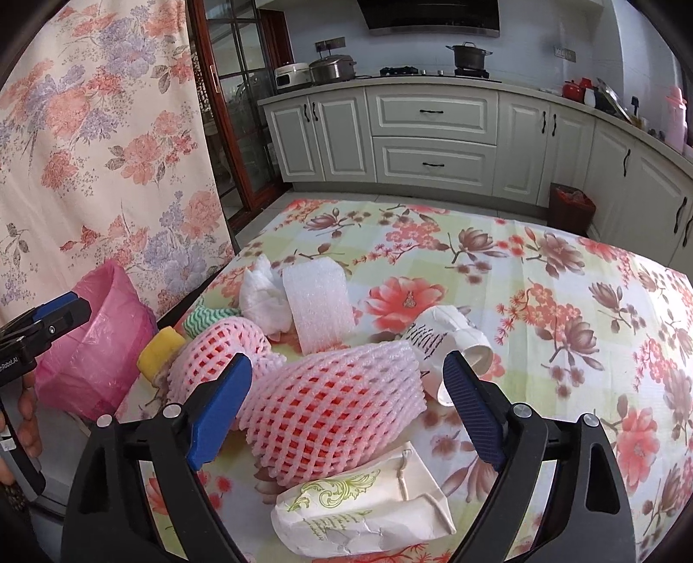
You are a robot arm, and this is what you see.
Question: How long would a straight line from the surface at (454, 85) to the surface at (249, 225) be in cm?
Answer: 156 cm

Question: Find the depth of the surface at (406, 334). (in cm)
Answer: 19 cm

Question: At what distance from the camera does the surface at (455, 146) appear in cm?
Answer: 125 cm

Question: Taking the surface at (454, 85) as the reference, how far behind it is the surface at (478, 212) in depth in cm?
Answer: 41 cm

Question: i need the depth for the surface at (249, 225)
(in cm)
Answer: 174 cm

Question: Camera distance of the surface at (432, 440) in cm?
Answer: 16 cm

